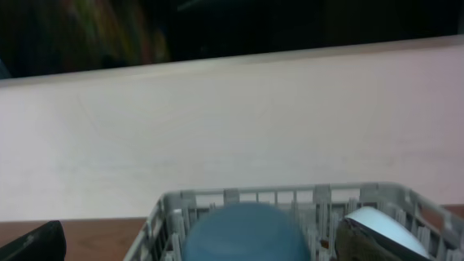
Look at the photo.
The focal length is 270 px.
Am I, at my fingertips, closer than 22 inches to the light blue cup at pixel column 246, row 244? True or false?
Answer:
True.
